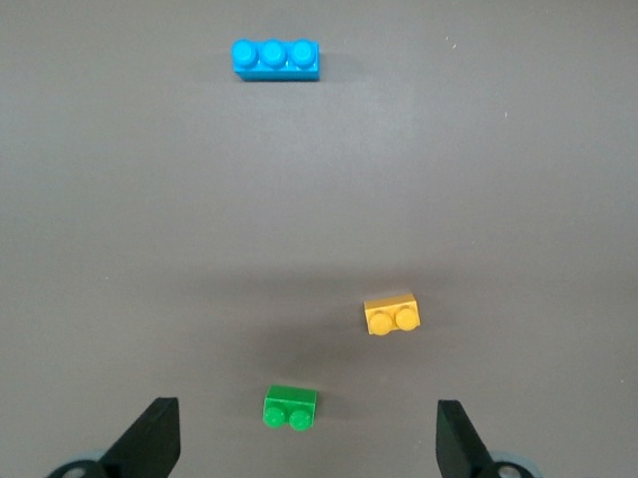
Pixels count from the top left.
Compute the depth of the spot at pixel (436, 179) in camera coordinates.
Approx. 20.8in
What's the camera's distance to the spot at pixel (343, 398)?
Approx. 22.4in
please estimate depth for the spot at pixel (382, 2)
Approx. 19.9in
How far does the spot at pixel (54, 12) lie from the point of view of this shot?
Approx. 20.6in
